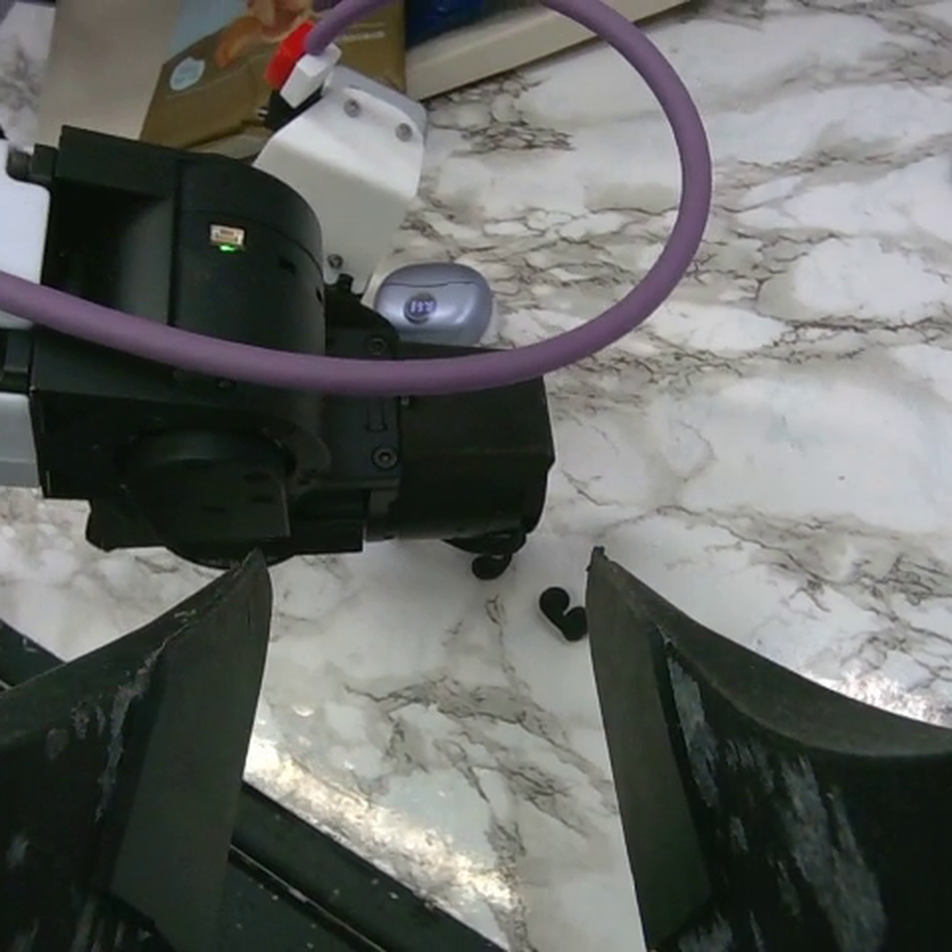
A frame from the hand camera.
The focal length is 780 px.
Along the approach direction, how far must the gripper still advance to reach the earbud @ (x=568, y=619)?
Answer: 9.0 cm
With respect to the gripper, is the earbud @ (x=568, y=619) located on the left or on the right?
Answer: right
